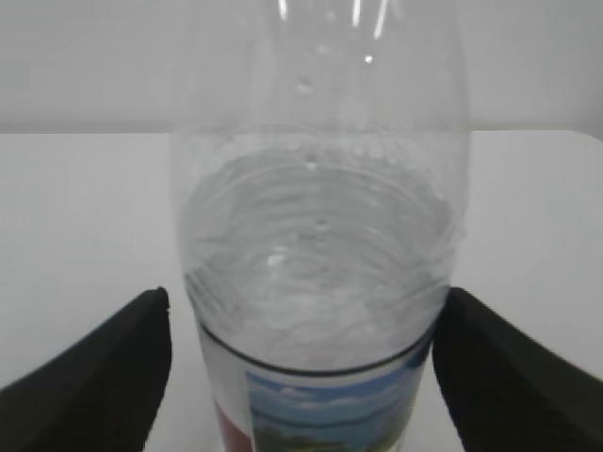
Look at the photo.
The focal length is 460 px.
Question: Of the spot at pixel 307,431 and the spot at pixel 535,211, which sits deeper in the scene? Answer in JSON.
Answer: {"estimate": "spot at pixel 535,211"}

Question: Of the spot at pixel 75,53 and the spot at pixel 556,202, which sits deeper in the scene? Answer in JSON.
Answer: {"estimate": "spot at pixel 75,53"}

Question: Of the spot at pixel 505,48 and the spot at pixel 522,238, which sits deeper in the scene? Answer in JSON.
Answer: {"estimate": "spot at pixel 505,48"}

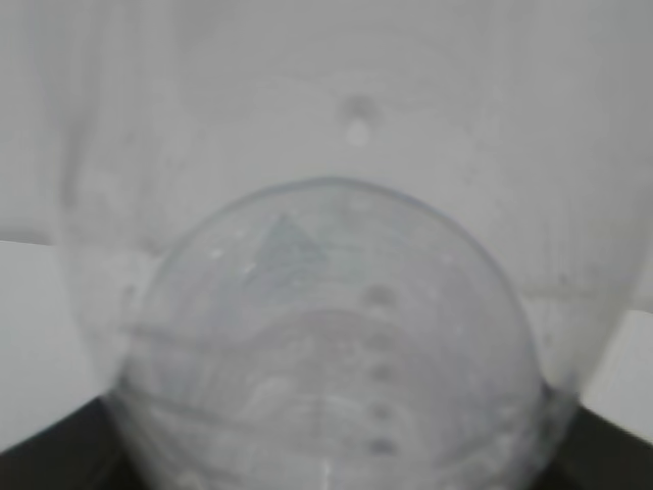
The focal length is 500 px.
Question: Of the spot at pixel 587,383 and the spot at pixel 19,300, which sits deeper in the scene? Answer in JSON.
Answer: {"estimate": "spot at pixel 19,300"}

Question: Of the spot at pixel 185,17 and the spot at pixel 1,283, which sits deeper in the scene? Answer in JSON.
Answer: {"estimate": "spot at pixel 1,283"}

